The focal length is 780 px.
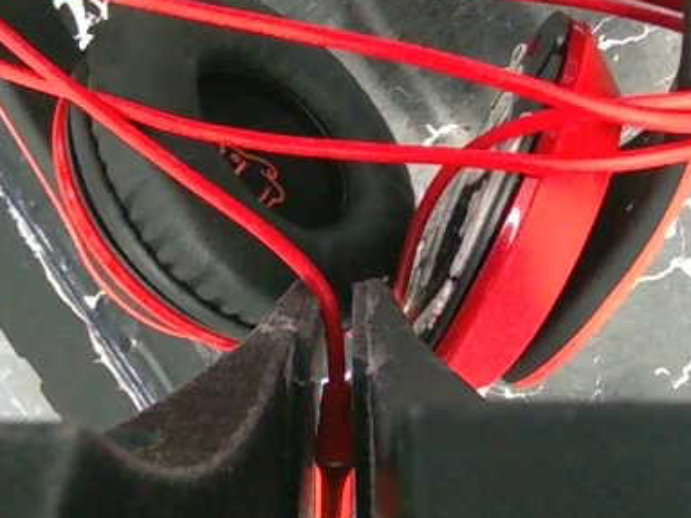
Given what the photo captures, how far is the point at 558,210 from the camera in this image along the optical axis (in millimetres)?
148

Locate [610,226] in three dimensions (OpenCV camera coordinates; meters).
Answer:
(0.055, -0.007, 0.159)

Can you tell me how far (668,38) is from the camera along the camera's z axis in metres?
0.264

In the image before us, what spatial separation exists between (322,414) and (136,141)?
6.8 cm

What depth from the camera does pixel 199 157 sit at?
170 mm

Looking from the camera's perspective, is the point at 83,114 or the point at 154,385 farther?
the point at 154,385

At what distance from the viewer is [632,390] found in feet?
1.016

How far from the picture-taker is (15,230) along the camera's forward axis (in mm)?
395

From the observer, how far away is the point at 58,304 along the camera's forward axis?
40.1cm

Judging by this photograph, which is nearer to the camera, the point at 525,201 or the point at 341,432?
the point at 341,432

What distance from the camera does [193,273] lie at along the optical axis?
0.171 meters

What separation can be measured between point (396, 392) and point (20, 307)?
1.199 feet

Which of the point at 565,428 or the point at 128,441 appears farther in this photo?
the point at 128,441

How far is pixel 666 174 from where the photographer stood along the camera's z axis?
149mm

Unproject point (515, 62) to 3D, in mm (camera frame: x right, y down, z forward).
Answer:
(63, -72, 281)

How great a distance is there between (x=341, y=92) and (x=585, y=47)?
79mm

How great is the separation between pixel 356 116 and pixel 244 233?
0.175 feet

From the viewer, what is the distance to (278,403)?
0.300ft

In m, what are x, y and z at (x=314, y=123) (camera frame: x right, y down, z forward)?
(-0.008, -0.037, 0.209)

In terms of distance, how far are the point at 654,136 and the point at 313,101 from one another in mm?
93

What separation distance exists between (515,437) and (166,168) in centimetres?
13.2

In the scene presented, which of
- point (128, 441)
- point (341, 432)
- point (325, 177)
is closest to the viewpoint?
point (128, 441)

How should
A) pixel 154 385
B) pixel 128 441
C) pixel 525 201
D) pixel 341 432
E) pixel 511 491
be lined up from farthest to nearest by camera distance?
pixel 154 385, pixel 525 201, pixel 341 432, pixel 128 441, pixel 511 491
